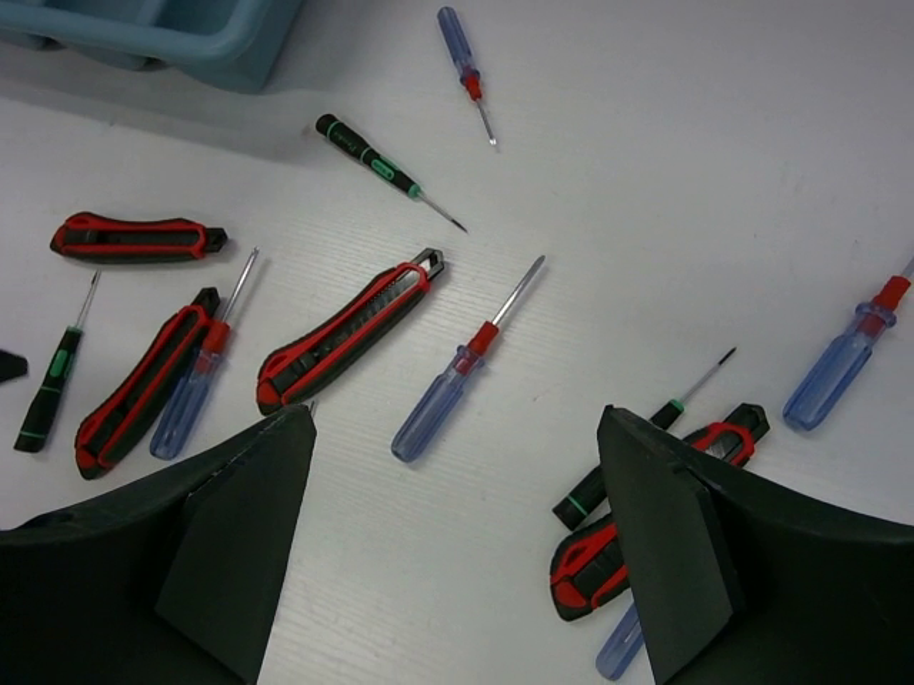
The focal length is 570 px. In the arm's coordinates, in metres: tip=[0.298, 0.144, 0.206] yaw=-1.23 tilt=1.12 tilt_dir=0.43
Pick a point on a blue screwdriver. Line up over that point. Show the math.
Blue screwdriver: at (843, 360)
Spot straight below the gripper: (524, 458)
Error right in the picture ≈ 0.179 m
Error up in the picture ≈ 0.049 m
Picture right, in the arm's axes = (cos(yaw), sin(yaw)) = (cos(-1.23), sin(-1.23)) = (0.334, -0.942)
Picture up, in the arm's axes = (-sin(yaw), cos(yaw)) = (0.942, 0.334)
Move = error right * picture right + error up * picture up = 0.179 * (0.334, -0.942) + 0.049 * (0.942, 0.334) = (0.106, -0.152) m
Goal = tip + move = (0.298, 0.144) + (0.106, -0.152) = (0.404, -0.008) m
Distance to move = sqrt(0.106^2 + (-0.152)^2) = 0.185 m
Lined up before the move (within 0.02 m)? 0.185 >= 0.02, so no
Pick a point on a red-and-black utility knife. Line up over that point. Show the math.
Red-and-black utility knife: at (303, 367)
Spot straight below the gripper: (524, 458)
Error right in the picture ≈ -0.140 m
Error up in the picture ≈ 0.060 m
Picture right, in the arm's axes = (cos(yaw), sin(yaw)) = (cos(-1.23), sin(-1.23)) = (0.334, -0.942)
Picture up, in the arm's axes = (-sin(yaw), cos(yaw)) = (0.942, 0.334)
Move = error right * picture right + error up * picture up = -0.140 * (0.334, -0.942) + 0.060 * (0.942, 0.334) = (0.010, 0.152) m
Goal = tip + move = (0.298, 0.144) + (0.010, 0.152) = (0.308, 0.296) m
Distance to move = sqrt(0.010^2 + 0.152^2) = 0.152 m
Lined up before the move (within 0.02 m)? 0.152 >= 0.02, so no
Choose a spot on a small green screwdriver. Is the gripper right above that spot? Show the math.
Small green screwdriver: at (329, 124)
Spot straight below the gripper: (524, 458)
Error right in the picture ≈ -0.132 m
Error up in the picture ≈ 0.243 m
Picture right, in the arm's axes = (cos(yaw), sin(yaw)) = (cos(-1.23), sin(-1.23)) = (0.334, -0.942)
Picture up, in the arm's axes = (-sin(yaw), cos(yaw)) = (0.942, 0.334)
Move = error right * picture right + error up * picture up = -0.132 * (0.334, -0.942) + 0.243 * (0.942, 0.334) = (0.185, 0.206) m
Goal = tip + move = (0.298, 0.144) + (0.185, 0.206) = (0.483, 0.350) m
Distance to move = sqrt(0.185^2 + 0.206^2) = 0.277 m
Lined up (within 0.02 m)? 0.277 >= 0.02, so no
